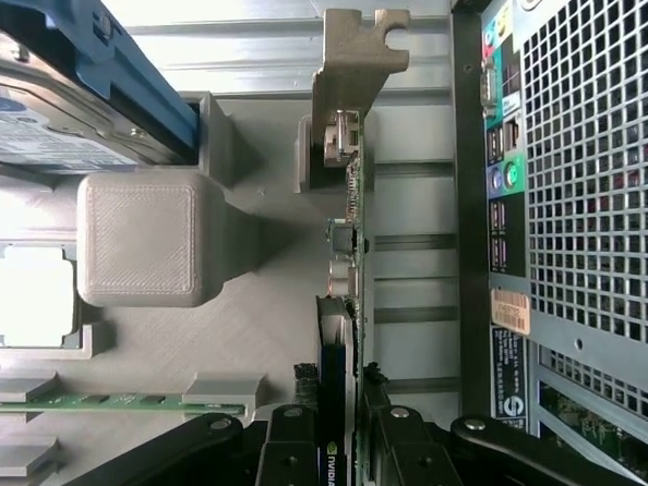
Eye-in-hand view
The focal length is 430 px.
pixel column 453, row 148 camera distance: 0.237 m.
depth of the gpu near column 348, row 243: 0.149 m.
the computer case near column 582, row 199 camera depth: 0.145 m.
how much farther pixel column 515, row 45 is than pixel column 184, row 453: 0.101 m.
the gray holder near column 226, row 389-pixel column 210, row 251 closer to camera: Pixel column 210, row 251.
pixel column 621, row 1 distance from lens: 0.125 m.
